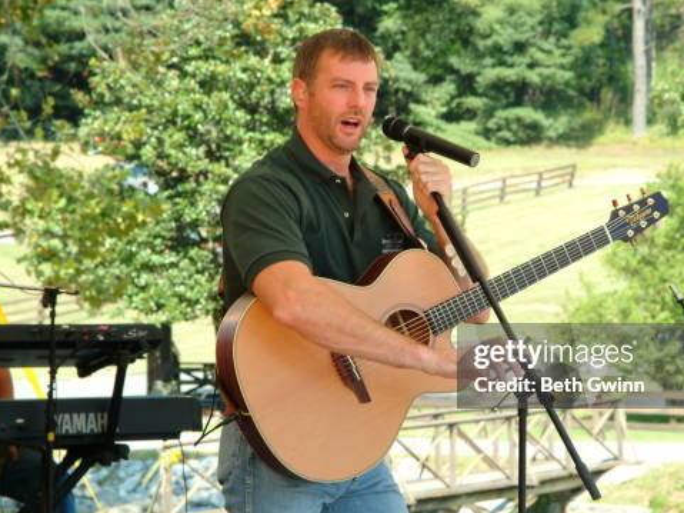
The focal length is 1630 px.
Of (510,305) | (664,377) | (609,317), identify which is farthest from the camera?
(510,305)

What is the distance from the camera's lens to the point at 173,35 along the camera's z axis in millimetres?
14740

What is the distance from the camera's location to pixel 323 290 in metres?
3.94

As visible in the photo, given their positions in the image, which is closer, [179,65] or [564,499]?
[564,499]

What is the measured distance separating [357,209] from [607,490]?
13.3m

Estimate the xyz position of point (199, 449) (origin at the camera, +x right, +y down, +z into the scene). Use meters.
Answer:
(-1.70, 2.30, 19.48)

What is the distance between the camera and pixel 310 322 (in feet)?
12.9

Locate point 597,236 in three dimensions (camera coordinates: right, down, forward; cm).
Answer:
(72, -6, 456)

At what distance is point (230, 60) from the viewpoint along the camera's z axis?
75.5 ft

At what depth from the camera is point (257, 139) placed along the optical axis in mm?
23734

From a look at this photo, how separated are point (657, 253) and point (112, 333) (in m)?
18.6

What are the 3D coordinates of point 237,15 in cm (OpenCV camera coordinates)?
(-105, -242, 1642)

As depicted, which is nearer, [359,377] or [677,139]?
[359,377]

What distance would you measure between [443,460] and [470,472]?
0.52m

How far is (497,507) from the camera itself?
18927mm

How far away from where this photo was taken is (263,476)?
159 inches

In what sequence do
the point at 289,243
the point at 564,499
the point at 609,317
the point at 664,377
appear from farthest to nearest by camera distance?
1. the point at 609,317
2. the point at 564,499
3. the point at 664,377
4. the point at 289,243

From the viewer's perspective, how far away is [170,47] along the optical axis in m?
14.1

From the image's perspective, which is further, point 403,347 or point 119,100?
point 119,100

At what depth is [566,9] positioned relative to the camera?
39621 mm

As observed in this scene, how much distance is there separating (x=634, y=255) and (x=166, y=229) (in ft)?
22.3

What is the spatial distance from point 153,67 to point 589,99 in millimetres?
28497

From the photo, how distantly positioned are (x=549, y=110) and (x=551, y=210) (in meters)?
3.64
